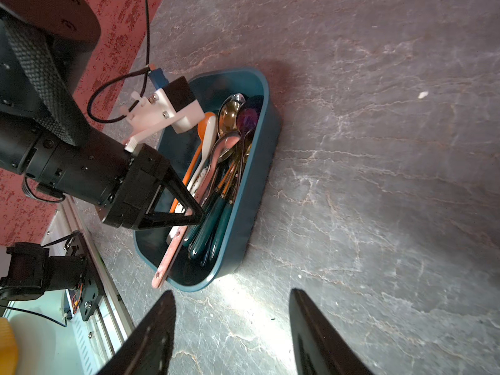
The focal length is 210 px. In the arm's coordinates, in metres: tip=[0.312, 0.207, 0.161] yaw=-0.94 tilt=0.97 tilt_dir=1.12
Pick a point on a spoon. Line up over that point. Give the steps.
Spoon: pixel (174, 253)
Going straight down, the gripper lands at: (316, 284)
Offset right in the image ≈ -0.133 m
Offset up in the image ≈ 0.027 m
Image right, in the arm's axes = (cos(yaw), sin(yaw)) = (cos(-0.94), sin(-0.94)) = (0.590, -0.808)
Image up, in the arm's axes = (-sin(yaw), cos(yaw)) = (0.808, 0.590)
Move = offset right × image right + offset up × image up = -0.133 × (0.590, -0.808) + 0.027 × (0.808, 0.590) = (-0.057, 0.123) m
Target = tip + move = (0.312, 0.207) + (-0.057, 0.123) = (0.255, 0.330) m
Distance to move = √((-0.057)² + 0.123²) = 0.136 m
Already lined up (within 0.02 m)? 0.136 ≥ 0.02, so no
